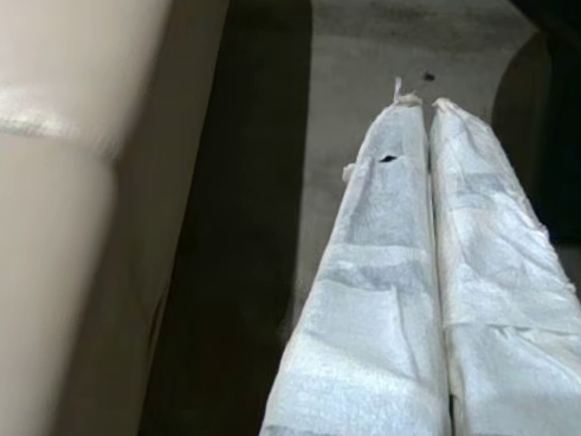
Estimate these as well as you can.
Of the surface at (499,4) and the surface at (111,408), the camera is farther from the surface at (499,4).
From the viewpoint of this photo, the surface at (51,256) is forty-one centimetres away.
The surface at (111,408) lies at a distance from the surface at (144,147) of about seventeen centimetres.
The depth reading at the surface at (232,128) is one hundred eleven centimetres.
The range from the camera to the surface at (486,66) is one hundred twenty-two centimetres.
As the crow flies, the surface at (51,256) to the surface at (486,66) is ninety-six centimetres.
